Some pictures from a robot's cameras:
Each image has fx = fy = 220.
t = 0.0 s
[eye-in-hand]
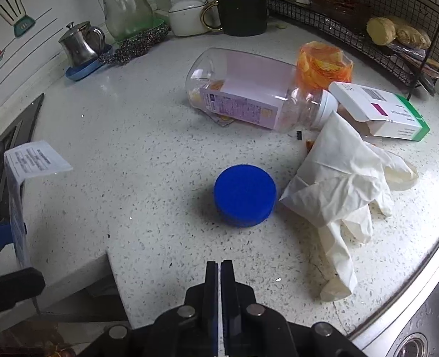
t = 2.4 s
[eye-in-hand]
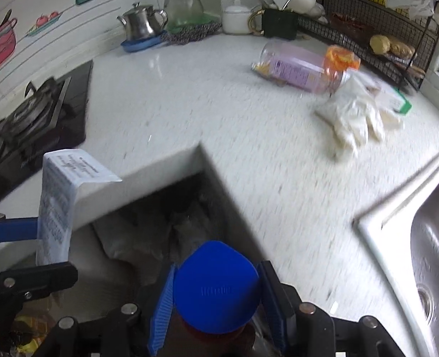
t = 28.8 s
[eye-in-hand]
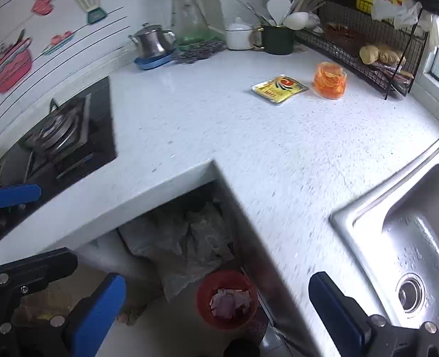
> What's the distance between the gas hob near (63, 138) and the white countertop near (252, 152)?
34.5 cm
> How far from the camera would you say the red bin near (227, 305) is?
70.5 cm
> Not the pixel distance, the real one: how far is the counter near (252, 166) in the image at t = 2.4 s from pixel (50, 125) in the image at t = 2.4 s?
30.7 cm
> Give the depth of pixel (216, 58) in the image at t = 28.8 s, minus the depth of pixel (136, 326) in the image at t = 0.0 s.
31.2 cm
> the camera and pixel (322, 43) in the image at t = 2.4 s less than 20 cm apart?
No
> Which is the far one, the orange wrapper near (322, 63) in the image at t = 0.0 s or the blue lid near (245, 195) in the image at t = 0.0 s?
The orange wrapper
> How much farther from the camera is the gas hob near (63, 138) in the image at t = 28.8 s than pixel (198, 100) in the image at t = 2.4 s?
7.9 cm
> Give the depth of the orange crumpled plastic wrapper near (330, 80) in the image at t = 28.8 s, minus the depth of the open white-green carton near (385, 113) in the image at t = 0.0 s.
16.9 cm
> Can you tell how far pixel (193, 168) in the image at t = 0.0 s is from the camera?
18.3 cm
